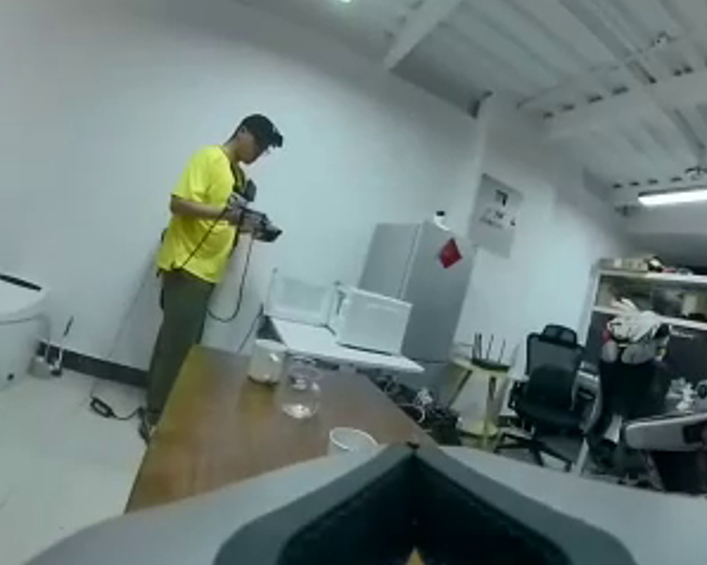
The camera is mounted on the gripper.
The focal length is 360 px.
<question>How far into the scene is point (523, 98), counting from the camera?</question>
<answer>Depth: 263 centimetres.</answer>
<question>Point (390, 335) closer than 300 centimetres to the lens?</question>
<answer>yes</answer>
<question>Find the distance between point (523, 98) and point (390, 335).</question>
<answer>They're about 246 centimetres apart.</answer>
<question>Straight-line distance, point (129, 67) to point (271, 212)?</question>
<answer>Approximately 139 centimetres.</answer>
